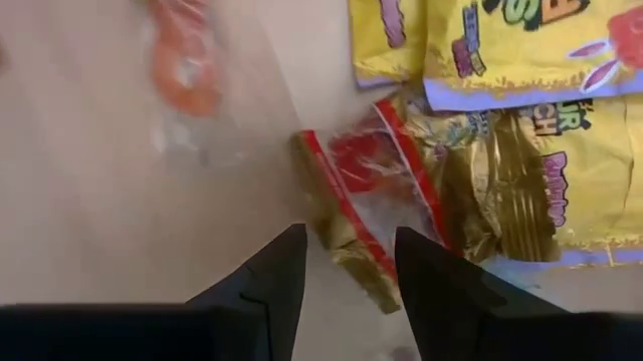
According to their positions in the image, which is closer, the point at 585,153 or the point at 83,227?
the point at 585,153

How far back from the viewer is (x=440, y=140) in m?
0.099

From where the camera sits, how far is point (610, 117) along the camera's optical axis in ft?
0.317

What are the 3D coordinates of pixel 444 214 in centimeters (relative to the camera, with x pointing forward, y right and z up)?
(10.6, 3.9, -1.0)

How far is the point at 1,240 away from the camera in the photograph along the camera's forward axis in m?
0.135

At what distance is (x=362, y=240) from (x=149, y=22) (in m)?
0.108

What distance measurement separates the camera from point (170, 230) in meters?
0.128

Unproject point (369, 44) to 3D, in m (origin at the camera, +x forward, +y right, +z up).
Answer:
(0.106, 0.015, 0.045)

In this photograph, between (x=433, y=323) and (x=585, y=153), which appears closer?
(x=433, y=323)

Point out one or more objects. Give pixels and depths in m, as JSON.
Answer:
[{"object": "red-and-gold wrapped sweet", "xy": [372, 186], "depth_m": 0.108}, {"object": "orange sweet", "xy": [186, 60], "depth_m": 0.115}]

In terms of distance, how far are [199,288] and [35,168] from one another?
0.081 meters

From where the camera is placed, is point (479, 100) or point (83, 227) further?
point (83, 227)

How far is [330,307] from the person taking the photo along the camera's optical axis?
0.418 ft

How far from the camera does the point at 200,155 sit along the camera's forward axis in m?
0.121

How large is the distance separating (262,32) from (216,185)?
5.8cm

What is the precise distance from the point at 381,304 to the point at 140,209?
99 millimetres

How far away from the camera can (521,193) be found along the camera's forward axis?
0.102 meters

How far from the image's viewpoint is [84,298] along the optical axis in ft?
0.447
